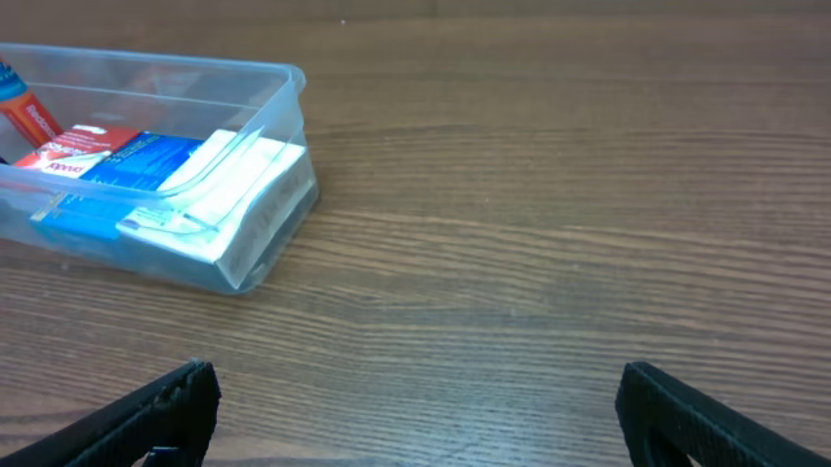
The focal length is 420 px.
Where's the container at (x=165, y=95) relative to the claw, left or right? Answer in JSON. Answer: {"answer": "left"}
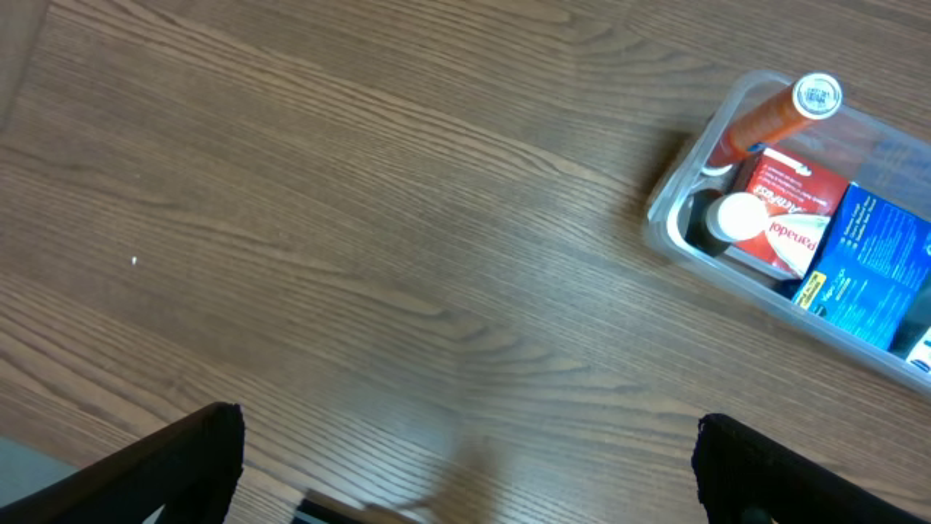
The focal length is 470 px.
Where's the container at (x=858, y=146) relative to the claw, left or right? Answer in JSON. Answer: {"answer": "right"}
